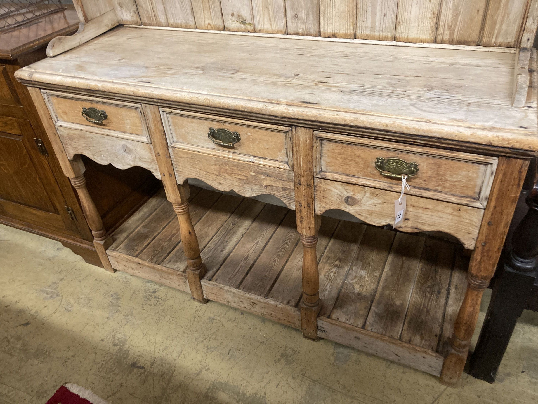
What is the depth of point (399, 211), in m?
1.23
